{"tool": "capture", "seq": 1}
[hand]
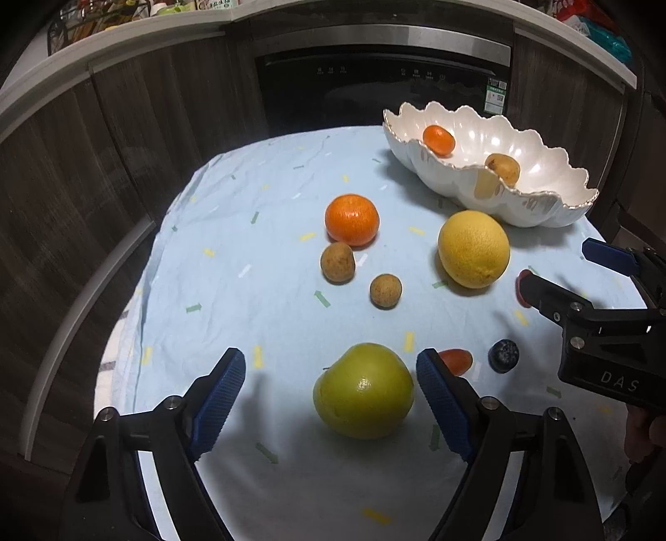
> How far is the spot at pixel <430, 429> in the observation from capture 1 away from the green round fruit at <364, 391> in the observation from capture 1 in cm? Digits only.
6.0
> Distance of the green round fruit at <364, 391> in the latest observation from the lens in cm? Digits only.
9.5
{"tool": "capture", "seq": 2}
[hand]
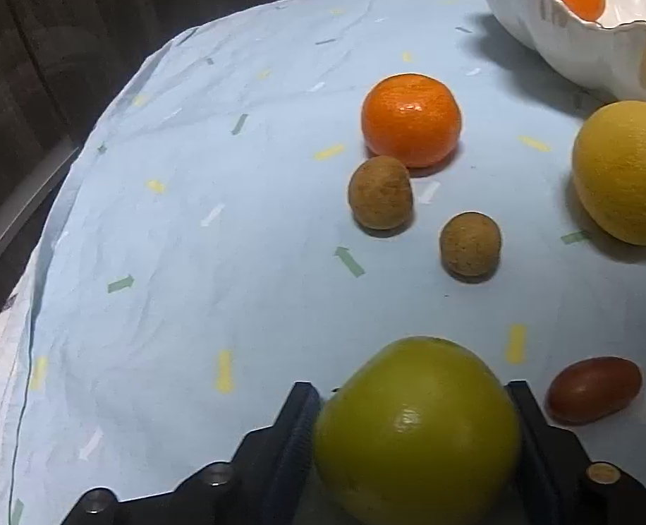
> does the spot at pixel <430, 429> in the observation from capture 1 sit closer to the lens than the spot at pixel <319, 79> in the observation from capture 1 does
Yes.
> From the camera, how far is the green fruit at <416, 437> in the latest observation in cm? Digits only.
7.3
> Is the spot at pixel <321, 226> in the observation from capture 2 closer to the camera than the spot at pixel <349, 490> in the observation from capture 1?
No.
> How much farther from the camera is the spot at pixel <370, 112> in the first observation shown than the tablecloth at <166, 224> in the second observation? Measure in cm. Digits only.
29.5
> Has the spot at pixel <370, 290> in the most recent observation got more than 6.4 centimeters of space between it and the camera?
Yes.
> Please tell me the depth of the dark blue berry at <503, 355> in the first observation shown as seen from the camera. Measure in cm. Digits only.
12.8
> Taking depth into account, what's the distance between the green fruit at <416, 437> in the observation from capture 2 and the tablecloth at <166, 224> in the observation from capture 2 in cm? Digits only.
15.8
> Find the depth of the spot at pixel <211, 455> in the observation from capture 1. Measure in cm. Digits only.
11.2
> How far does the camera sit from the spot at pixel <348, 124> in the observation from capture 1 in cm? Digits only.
52.9
